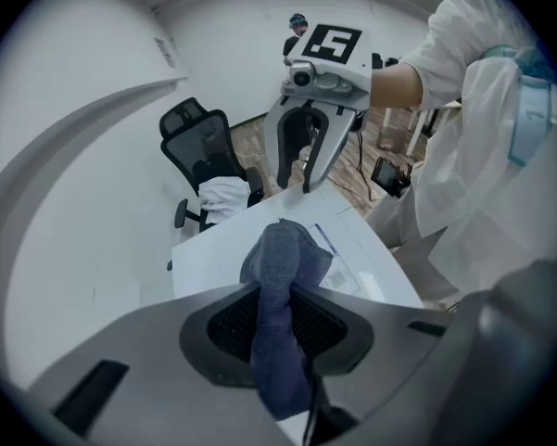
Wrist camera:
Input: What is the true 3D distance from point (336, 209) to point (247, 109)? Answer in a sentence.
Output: It comes to 3.13 meters.
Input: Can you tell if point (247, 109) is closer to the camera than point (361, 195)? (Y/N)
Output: N
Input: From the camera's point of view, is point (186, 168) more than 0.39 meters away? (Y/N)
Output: Y
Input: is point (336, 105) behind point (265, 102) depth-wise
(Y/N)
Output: N
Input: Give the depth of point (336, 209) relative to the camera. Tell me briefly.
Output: About 0.18 meters from the camera.
